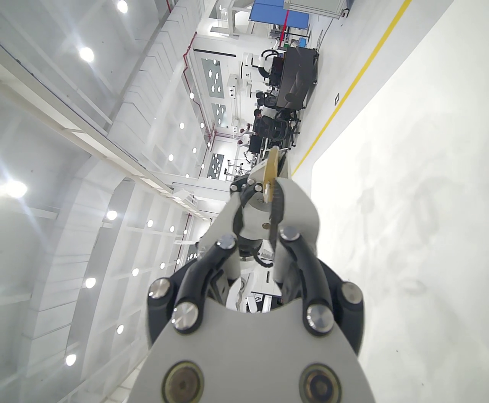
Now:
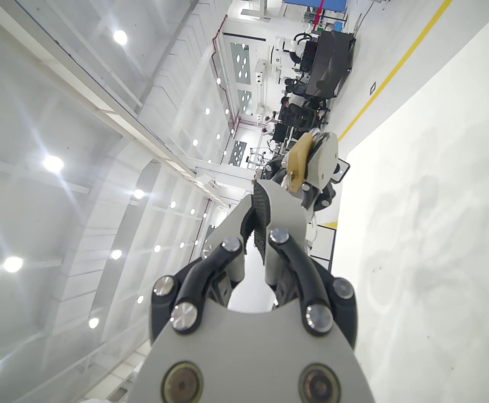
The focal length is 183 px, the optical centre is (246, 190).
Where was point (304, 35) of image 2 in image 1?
[271, 51]
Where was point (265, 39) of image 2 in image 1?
[235, 55]
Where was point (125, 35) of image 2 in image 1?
[91, 52]
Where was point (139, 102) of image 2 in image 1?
[109, 119]
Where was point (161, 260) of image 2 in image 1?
[141, 284]
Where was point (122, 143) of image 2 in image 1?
[91, 162]
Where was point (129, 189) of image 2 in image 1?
[101, 211]
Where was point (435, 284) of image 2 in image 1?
[400, 296]
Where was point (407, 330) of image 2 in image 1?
[379, 345]
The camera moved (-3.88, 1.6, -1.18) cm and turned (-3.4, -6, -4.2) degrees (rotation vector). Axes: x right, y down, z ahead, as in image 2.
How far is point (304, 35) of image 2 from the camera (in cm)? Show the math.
Same point in image 1: (271, 51)
Lens distortion: too large to triangulate
Depth by eye ≈ 332.1 cm
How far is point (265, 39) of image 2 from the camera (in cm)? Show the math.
Same point in image 1: (235, 55)
Lens distortion: small
With the camera's turn undone = (235, 55) rotated by (3.4, 6, 4.2) degrees = (265, 37)
Parallax in y = 37 - 39 = -2 px, too small to triangulate
Depth by eye ≈ 604.2 cm
